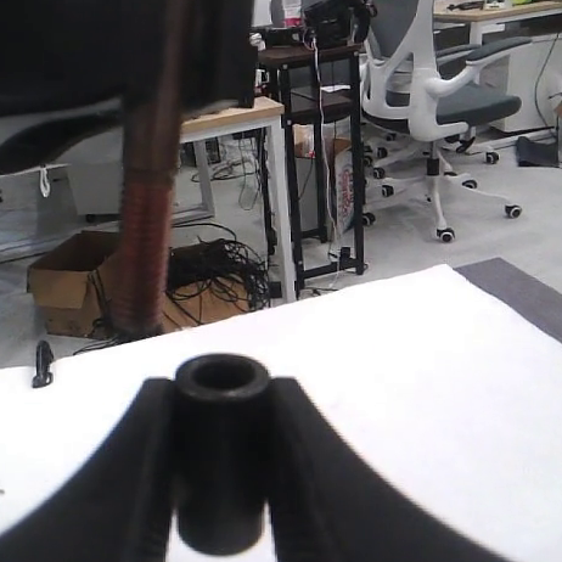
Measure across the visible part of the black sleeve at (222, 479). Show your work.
Actual size ~ 3.7 cm
Opposite edges: (222, 353), (222, 555)
Size in pixels = 555 - 353 = 202 px
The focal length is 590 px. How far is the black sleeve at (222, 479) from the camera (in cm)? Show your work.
Depth = focal length * actual size / size in pixels = 590 * 3.7 / 202 = 10.8 cm
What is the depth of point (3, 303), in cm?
230.3
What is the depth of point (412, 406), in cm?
54.3
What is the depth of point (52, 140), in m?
0.131
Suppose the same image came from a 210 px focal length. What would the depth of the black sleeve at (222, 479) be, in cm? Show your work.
Depth = focal length * actual size / size in pixels = 210 * 3.7 / 202 = 3.8 cm
